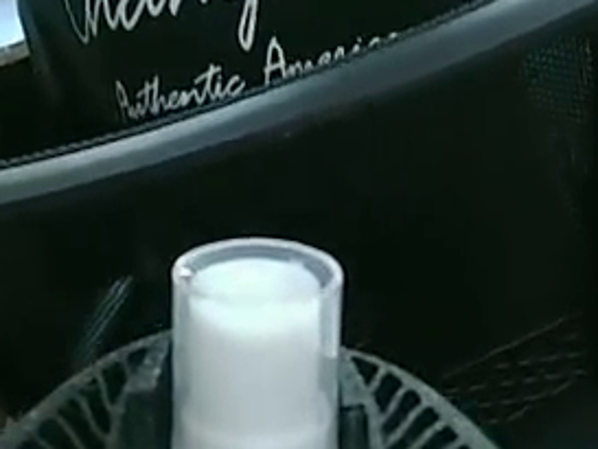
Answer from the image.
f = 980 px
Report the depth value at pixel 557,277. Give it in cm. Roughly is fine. 63 cm.
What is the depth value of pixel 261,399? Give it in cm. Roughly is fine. 13 cm.
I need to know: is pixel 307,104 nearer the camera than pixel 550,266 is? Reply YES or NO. YES.
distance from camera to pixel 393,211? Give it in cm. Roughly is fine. 56 cm.
